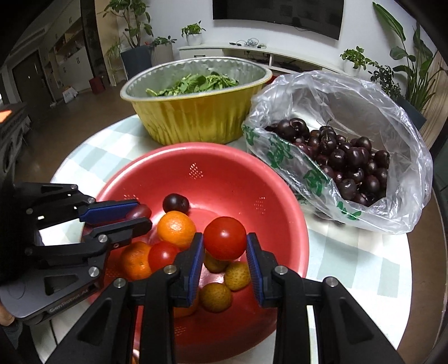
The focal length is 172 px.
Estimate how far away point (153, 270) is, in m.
0.128
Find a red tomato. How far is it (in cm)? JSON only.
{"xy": [224, 238], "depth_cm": 11.0}
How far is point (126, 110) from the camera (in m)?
1.360
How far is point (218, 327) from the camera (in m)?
0.102
